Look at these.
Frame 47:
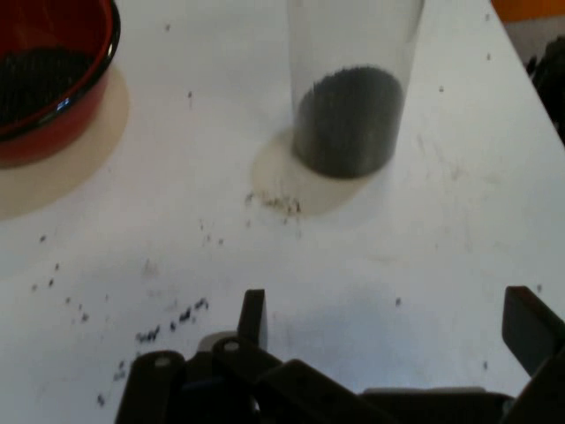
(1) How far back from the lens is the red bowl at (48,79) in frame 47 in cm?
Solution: It's 36.3cm away.
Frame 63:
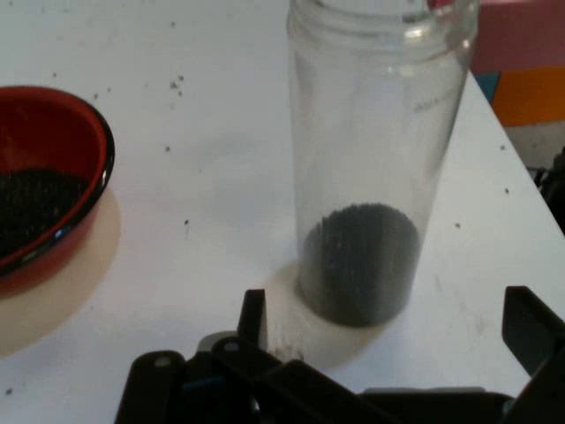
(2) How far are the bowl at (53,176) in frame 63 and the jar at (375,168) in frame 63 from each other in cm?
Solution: Roughly 24.4cm in a straight line.
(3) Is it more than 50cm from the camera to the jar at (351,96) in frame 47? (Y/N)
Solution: N.
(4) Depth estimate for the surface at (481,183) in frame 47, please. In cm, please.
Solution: The camera is 31.5cm from the surface at (481,183) in frame 47.
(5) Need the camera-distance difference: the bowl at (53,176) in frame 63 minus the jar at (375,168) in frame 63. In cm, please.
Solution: The bowl at (53,176) in frame 63 is farther by 16.0cm.
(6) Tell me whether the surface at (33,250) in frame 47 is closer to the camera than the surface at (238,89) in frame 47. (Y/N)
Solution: Y.
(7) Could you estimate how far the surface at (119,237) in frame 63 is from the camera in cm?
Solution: Somewhere near 33.8cm.
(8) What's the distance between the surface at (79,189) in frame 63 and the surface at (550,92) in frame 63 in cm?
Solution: Around 109.0cm, point to point.
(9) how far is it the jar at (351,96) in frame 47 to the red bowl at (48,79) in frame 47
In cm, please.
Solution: About 21.8cm apart.
